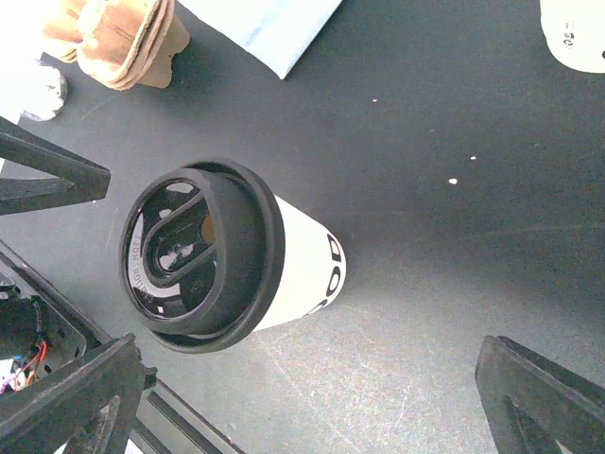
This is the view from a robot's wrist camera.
Which way, and how far, should the hand shift sideways to be centered on the cup at (223, 262)? A rough figure will do.
3 cm to the left
how far is the cup at (223, 262) in front of gripper along the direction its pointing
A rough figure will do.
5 cm
